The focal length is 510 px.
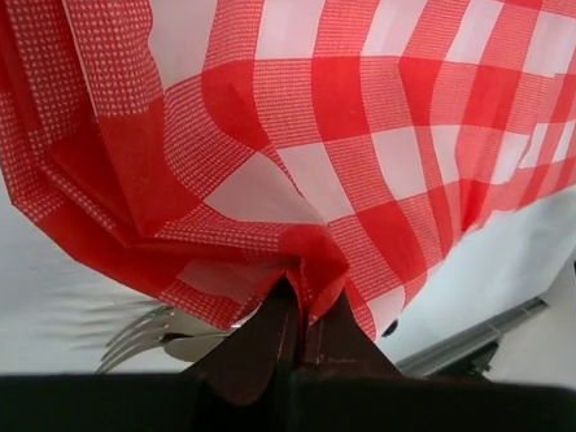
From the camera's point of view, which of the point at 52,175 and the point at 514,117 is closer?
the point at 52,175

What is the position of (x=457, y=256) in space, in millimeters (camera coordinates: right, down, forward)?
(145, 35, 426)

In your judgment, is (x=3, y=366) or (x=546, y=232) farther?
(x=546, y=232)

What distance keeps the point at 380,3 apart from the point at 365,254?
0.337 ft

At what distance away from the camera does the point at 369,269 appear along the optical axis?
186 millimetres

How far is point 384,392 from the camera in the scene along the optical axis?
0.110ft

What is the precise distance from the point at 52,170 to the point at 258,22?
0.084m

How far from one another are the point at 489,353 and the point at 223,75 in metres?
0.623

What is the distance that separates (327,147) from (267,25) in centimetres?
5.5

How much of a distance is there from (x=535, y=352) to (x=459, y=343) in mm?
358

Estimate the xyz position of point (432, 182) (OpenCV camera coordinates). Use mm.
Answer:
(75, -17, 260)

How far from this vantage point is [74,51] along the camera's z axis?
126 mm

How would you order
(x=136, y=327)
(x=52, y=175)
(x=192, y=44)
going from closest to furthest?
1. (x=52, y=175)
2. (x=192, y=44)
3. (x=136, y=327)

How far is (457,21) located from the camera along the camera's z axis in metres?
0.241

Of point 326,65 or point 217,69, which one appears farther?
point 326,65

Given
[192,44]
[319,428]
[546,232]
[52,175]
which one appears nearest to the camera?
[319,428]

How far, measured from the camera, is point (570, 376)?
79.5 centimetres

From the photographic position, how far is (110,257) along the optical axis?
136 mm

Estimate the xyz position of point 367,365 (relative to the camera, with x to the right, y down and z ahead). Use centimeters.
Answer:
(1.3, 2.5, 8.3)

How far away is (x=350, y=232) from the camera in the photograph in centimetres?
19.8

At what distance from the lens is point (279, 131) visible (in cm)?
19.5

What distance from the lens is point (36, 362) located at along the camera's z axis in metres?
0.198

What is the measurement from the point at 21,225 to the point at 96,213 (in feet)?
0.150
